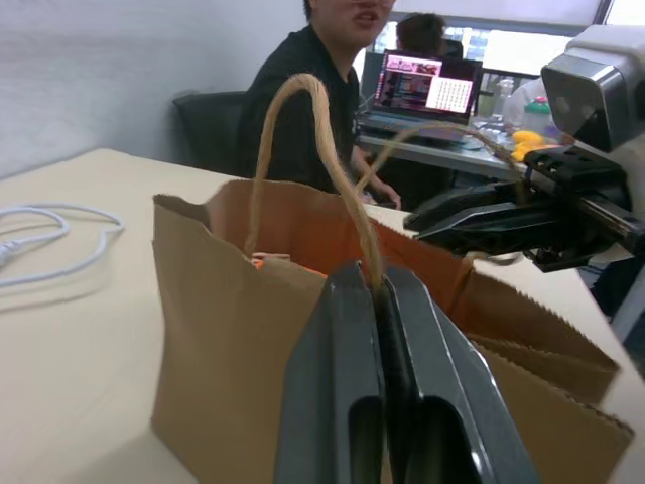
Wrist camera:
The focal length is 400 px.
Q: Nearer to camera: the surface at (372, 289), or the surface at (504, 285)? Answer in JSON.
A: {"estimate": "surface at (372, 289)"}
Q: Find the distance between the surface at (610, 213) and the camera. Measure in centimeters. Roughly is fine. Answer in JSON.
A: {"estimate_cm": 17}
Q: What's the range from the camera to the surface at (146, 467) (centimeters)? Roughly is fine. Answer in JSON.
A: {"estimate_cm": 23}
